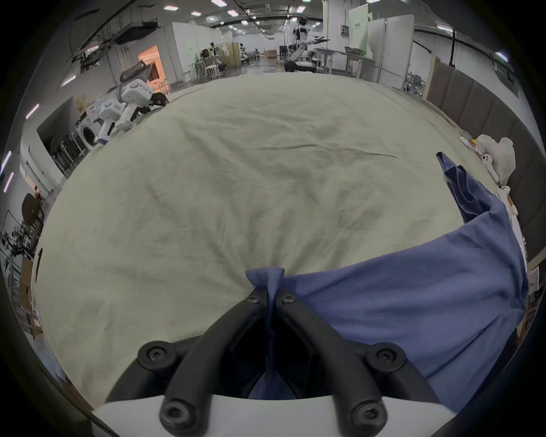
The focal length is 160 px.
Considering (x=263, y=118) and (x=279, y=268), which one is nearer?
(x=279, y=268)

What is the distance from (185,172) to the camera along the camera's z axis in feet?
0.530

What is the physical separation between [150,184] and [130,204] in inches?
1.36

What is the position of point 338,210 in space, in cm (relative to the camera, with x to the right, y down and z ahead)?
(5.3, -0.6, 12.4)

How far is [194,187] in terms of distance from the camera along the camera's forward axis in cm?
14.7

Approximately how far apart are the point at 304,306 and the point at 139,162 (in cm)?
29.7

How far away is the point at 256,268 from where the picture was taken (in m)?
0.103

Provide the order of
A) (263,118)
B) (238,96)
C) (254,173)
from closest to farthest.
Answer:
(254,173) < (263,118) < (238,96)

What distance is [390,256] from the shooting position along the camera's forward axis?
0.322 ft

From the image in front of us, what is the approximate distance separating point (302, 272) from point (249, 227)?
50 mm

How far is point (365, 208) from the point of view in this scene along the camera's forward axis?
0.124 meters

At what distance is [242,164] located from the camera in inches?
6.30

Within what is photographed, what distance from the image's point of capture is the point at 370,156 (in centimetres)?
16.4

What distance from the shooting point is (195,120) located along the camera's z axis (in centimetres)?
25.3

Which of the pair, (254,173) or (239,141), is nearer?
(254,173)

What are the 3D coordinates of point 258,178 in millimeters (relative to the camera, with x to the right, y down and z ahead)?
(-13, -38, 147)

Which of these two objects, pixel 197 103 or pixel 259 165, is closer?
pixel 259 165

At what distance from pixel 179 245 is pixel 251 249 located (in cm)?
6.0

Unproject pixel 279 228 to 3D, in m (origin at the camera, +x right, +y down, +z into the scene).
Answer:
(0.004, 0.007, 0.118)

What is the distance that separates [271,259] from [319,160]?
0.115m

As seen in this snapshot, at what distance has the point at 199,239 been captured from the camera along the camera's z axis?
0.115 metres

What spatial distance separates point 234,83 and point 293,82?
234 mm

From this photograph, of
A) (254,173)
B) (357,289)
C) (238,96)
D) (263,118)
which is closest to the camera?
(357,289)
